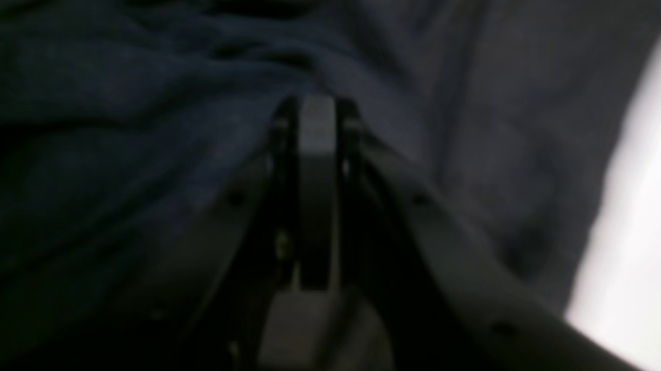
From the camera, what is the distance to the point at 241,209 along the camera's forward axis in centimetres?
7.9

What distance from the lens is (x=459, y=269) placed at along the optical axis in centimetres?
6.6

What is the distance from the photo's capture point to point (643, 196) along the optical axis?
19.2 centimetres

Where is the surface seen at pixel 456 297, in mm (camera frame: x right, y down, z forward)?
(17, 15, 61)

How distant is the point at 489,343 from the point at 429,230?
22mm

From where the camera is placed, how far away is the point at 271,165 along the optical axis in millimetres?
90

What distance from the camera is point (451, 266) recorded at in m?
0.067

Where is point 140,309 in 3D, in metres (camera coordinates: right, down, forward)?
(-0.025, 0.017, 0.059)

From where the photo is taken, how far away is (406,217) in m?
0.076

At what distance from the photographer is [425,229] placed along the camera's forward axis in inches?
2.86

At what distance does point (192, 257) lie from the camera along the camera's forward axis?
6.8cm

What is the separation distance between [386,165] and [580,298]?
15.8 cm

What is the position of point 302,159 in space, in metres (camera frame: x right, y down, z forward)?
(-0.006, -0.006, 0.092)

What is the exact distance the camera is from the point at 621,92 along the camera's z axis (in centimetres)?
17.9
